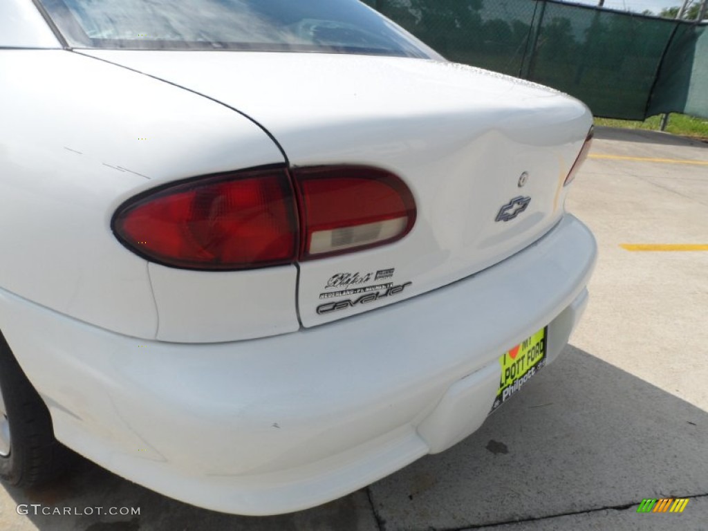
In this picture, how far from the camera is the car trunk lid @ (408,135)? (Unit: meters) 1.531m
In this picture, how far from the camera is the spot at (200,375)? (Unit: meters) 1.452m
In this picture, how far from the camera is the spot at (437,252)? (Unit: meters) 1.652m
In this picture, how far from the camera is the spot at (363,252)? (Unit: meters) 1.524m
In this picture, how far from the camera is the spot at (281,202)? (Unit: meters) 1.443m
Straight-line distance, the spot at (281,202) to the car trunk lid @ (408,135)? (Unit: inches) 11.1in
